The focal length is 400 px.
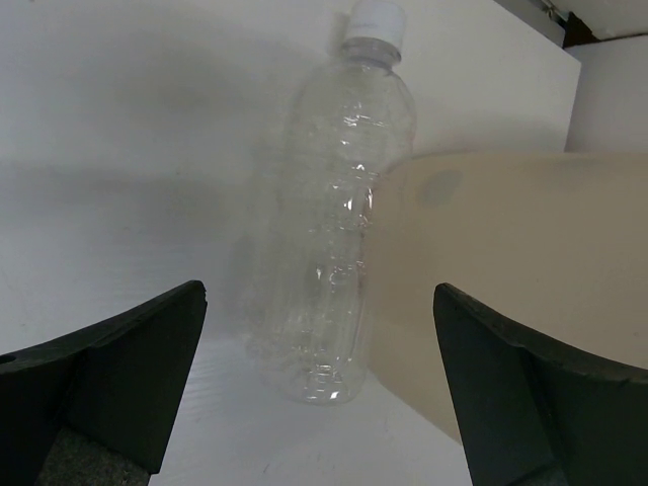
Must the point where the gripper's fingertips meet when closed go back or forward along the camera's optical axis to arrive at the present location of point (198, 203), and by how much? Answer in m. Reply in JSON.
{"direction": "forward", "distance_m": 0.054}

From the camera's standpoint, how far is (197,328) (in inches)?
5.66

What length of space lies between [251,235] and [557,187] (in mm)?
157

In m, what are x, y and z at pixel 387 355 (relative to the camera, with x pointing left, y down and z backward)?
(-0.035, 0.074, -0.255)

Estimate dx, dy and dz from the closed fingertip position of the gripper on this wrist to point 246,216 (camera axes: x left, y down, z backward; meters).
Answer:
(0.042, -0.032, -0.072)

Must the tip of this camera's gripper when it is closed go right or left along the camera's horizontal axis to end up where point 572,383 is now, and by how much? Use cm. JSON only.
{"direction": "right", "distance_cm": 4.4}

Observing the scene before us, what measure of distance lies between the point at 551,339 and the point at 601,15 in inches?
18.47

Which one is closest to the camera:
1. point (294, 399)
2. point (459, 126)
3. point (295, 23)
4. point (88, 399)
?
point (88, 399)

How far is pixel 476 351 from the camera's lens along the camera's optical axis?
10.4cm

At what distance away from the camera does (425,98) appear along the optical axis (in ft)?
0.949

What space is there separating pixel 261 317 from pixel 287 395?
0.064 meters

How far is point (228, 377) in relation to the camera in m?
0.235

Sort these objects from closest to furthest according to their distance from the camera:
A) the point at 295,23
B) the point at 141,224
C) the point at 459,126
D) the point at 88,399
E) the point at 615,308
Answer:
the point at 88,399
the point at 615,308
the point at 141,224
the point at 295,23
the point at 459,126

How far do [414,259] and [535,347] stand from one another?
14.3 cm

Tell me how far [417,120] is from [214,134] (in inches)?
6.05

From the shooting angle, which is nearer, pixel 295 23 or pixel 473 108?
pixel 295 23

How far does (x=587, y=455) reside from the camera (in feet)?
0.201

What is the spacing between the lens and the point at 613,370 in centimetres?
6.7

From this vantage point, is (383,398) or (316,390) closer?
(316,390)

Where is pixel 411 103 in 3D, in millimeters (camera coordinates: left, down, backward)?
(-56, -97, -281)

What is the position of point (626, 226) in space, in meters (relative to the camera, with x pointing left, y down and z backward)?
(-0.115, -0.005, -0.154)

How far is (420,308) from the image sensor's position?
222 millimetres

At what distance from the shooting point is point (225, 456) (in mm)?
245

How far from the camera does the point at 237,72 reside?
0.202m

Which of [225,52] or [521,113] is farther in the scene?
[521,113]

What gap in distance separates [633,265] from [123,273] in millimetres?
217

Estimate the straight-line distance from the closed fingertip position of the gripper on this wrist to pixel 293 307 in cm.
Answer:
10.9
